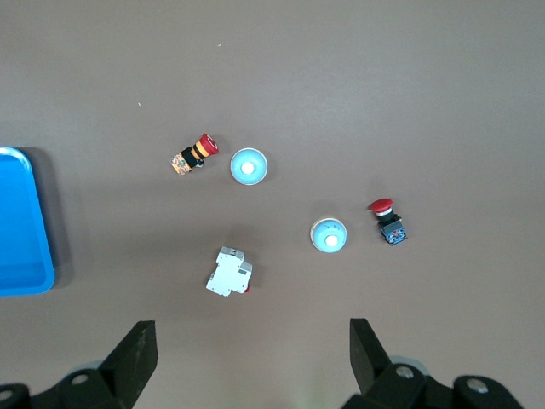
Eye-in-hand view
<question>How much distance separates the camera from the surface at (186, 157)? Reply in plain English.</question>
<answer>It's about 21.5 inches away.</answer>
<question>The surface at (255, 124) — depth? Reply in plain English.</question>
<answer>The surface at (255, 124) sits about 22.2 inches away.</answer>
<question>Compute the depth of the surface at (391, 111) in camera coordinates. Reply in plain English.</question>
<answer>Maybe 22.0 inches.</answer>
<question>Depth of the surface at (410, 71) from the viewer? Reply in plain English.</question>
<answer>21.5 inches from the camera.</answer>
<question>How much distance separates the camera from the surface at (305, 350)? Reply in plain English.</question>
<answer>Maybe 25.7 inches.</answer>
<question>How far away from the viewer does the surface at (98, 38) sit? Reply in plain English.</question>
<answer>The surface at (98, 38) sits about 21.1 inches away.</answer>
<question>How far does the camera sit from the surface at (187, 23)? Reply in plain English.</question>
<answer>Roughly 20.9 inches from the viewpoint.</answer>
